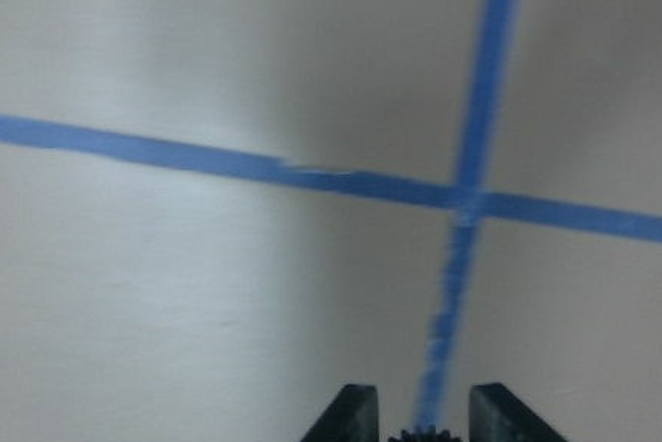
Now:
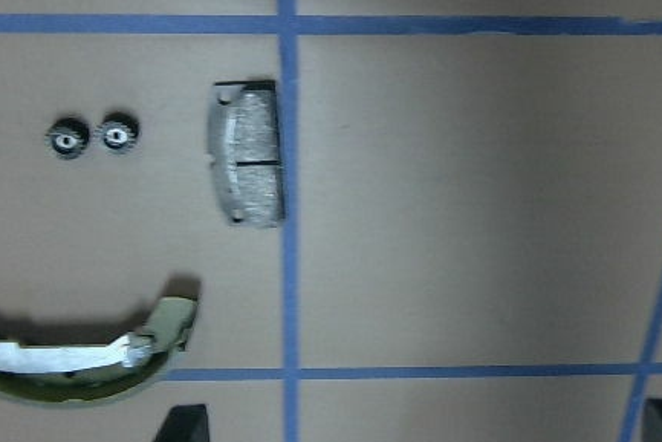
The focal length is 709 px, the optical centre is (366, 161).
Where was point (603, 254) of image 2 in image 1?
out of view
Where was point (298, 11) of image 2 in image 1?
out of view
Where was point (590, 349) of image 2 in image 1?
out of view
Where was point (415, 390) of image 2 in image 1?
out of view
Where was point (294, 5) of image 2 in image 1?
out of view
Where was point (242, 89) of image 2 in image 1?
out of view
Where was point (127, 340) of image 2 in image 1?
out of view
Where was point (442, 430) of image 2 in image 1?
out of view
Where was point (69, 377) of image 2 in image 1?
out of view
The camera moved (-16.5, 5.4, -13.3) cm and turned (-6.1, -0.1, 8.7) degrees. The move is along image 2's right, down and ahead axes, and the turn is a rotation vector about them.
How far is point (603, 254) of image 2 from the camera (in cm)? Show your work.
Match in image 1: out of view, so can't triangulate
Depth ≈ 44.5 cm
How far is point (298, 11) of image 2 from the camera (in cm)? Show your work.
Match in image 1: out of view, so can't triangulate
Depth ≈ 36.9 cm
